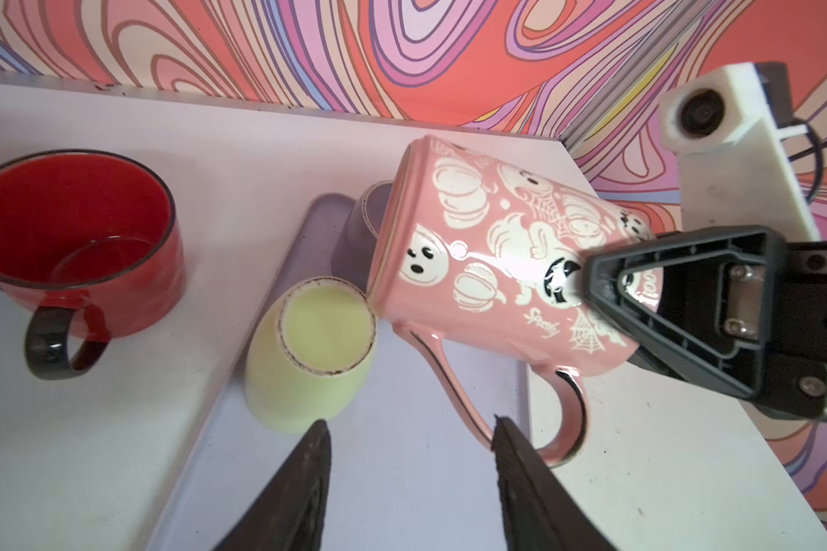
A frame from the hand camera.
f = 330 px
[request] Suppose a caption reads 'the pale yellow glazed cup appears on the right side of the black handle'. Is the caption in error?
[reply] no
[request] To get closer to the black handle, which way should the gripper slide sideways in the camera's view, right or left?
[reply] left
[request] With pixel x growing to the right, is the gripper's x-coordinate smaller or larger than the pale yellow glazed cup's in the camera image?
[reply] larger
